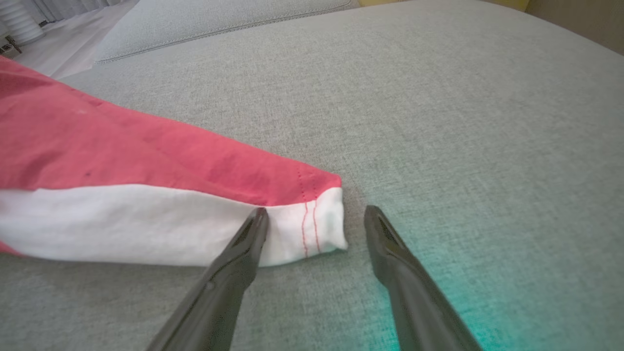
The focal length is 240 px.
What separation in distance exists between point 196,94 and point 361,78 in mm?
131

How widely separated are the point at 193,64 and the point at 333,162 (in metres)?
0.19

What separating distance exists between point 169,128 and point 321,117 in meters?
0.10

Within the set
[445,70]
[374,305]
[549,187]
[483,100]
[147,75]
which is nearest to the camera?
[374,305]

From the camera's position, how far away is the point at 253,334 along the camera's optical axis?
0.287 feet

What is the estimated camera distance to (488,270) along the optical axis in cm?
9.4

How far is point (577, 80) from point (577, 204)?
0.12 m

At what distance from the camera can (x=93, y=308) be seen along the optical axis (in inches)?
4.03

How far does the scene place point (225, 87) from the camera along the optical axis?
194 millimetres

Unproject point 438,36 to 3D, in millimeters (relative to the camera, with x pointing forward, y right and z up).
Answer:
(220, 117, 148)

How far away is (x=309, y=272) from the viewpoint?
9.6 centimetres

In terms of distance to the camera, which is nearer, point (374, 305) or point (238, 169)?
point (374, 305)

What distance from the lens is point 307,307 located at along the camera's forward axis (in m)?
0.09

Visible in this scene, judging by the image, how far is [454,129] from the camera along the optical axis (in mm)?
142

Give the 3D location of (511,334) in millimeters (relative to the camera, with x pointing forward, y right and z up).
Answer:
(81, 69, -49)

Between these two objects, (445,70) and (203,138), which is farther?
(445,70)

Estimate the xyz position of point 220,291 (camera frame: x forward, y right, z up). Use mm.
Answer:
(73, -28, -29)

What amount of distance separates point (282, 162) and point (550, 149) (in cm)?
14.5

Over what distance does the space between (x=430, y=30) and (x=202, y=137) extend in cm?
23.6

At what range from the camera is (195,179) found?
0.12m

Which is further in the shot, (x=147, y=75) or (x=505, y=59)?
(x=147, y=75)

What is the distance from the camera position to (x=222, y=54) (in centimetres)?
23.4

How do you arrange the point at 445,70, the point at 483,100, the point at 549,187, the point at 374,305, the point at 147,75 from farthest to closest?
the point at 147,75 → the point at 445,70 → the point at 483,100 → the point at 549,187 → the point at 374,305
